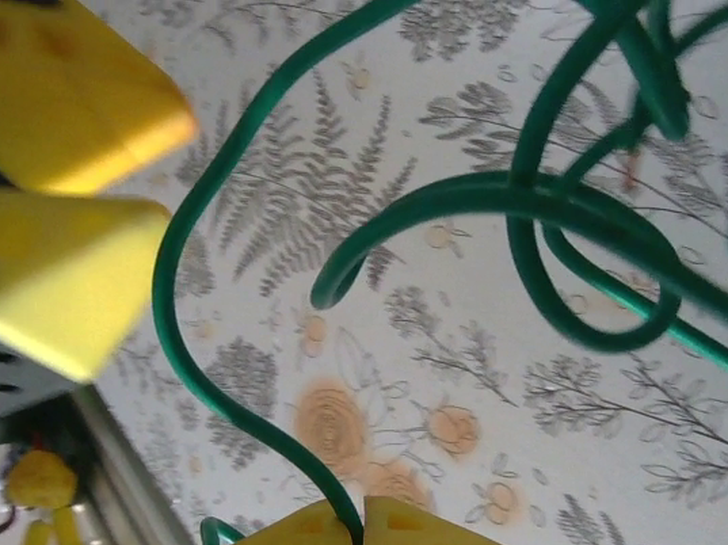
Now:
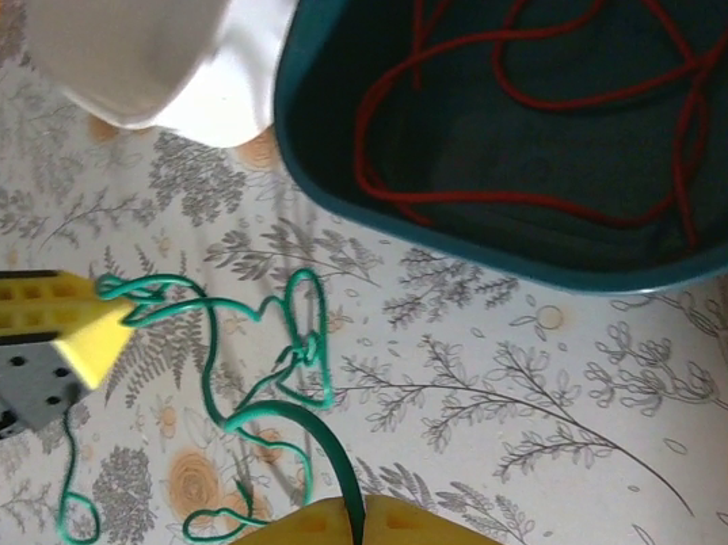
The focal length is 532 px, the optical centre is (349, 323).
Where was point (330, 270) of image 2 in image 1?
[657, 201]
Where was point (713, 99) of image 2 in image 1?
out of view
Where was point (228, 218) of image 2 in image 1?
[479, 60]
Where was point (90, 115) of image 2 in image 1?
out of view
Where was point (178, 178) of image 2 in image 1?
out of view
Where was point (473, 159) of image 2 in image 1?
out of view
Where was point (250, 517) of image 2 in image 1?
hidden
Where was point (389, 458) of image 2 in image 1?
[666, 544]
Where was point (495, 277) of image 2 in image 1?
out of view
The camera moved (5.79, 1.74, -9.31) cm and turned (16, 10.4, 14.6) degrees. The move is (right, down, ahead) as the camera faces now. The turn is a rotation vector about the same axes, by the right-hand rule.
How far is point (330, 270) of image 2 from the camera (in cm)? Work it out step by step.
Match in image 1: (657, 201)
Lens distortion: small
Corrected for the turn = (657, 201) rotated by (-16, -10.4, -14.6) degrees = (513, 300)
Shift in x = 513 − 330 = 183 px
Pixels from centre = 513 − 349 = 164 px
Depth = (focal length × move right − pixels from centre × move ahead) ÷ shift = (532 × 5.79 − 164 × (-9.31)) ÷ 183 = (3080.28 − (-1526.84)) ÷ 183 = 4607.12 ÷ 183 = 25.2 cm
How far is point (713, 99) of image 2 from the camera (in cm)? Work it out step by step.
Match in image 1: out of view, so can't triangulate
Estimated depth ≈ 16.8 cm
